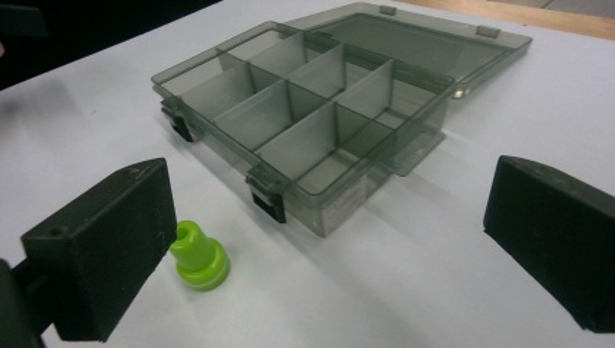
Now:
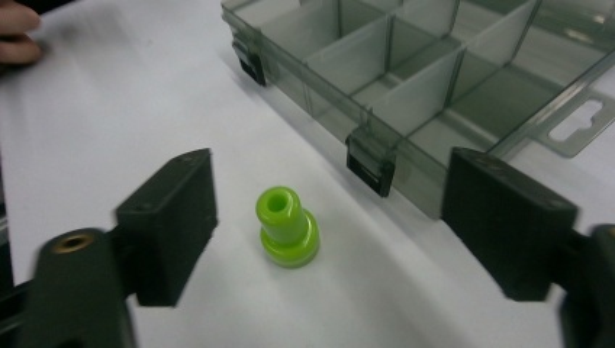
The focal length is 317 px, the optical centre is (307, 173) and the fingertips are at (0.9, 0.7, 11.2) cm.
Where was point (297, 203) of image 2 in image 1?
[199, 232]
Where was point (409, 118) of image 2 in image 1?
[303, 158]
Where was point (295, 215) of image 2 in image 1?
[196, 241]
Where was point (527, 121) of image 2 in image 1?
[371, 151]
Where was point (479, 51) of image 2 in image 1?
[350, 101]
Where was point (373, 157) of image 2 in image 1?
[262, 191]
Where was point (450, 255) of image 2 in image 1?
[335, 264]
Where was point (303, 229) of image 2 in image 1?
[210, 255]
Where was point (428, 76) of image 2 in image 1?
[308, 124]
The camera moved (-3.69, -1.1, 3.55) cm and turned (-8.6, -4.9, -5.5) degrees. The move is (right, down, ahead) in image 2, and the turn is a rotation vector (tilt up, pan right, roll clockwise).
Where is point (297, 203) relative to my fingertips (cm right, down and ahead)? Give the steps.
In image 1: (199, 232)
Lens distortion: small
Corrected for the turn = (199, 232) rotated by (8.6, 4.9, 5.5) degrees = (227, 174)
Parallax in x = 227 - 297 = -70 px
Pixels from centre = 227 - 307 = -80 px
Depth = (focal length * move right - pixels from centre * move ahead) / parallax = (317 * (-3.69) - (-80) * 3.55) / (-70) = (-1169.73 - (-284)) / (-70) = -885.73 / (-70) = 12.7 cm
Right of the camera = (x - centre x) * depth / focal length = (297 - 307) * 12.7 / 317 = -0.4 cm
Down from the camera = (y - centre y) * depth / focal length = (203 - 173) * 12.7 / 317 = 1.2 cm
Offset = (right, down, depth) - fingertips = (-0.4, 1.2, 12.7) - (0.9, 0.7, 11.2) = (-1.3, 0.5, 1.5) cm
Would closing now pinch that exact spot? maybe
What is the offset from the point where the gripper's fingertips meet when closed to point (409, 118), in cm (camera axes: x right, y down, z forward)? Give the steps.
In image 1: (303, 158)
Lens distortion: small
Corrected for the turn = (303, 158) rotated by (8.6, 4.9, 5.5) degrees = (334, 111)
Parallax in x = 334 - 409 = -75 px
Pixels from centre = 334 - 307 = 27 px
Depth = (focal length * move right - pixels from centre * move ahead) / parallax = (317 * (-3.69) - 27 * 3.55) / (-75) = (-1169.73 - 95.85) / (-75) = -1265.58 / (-75) = 16.9 cm
Right of the camera = (x - centre x) * depth / focal length = (409 - 307) * 16.9 / 317 = 5.4 cm
Down from the camera = (y - centre y) * depth / focal length = (118 - 173) * 16.9 / 317 = -2.9 cm
Offset = (right, down, depth) - fingertips = (5.4, -2.9, 16.9) - (0.9, 0.7, 11.2) = (4.5, -3.6, 5.7) cm
Would closing now pinch that exact spot? no
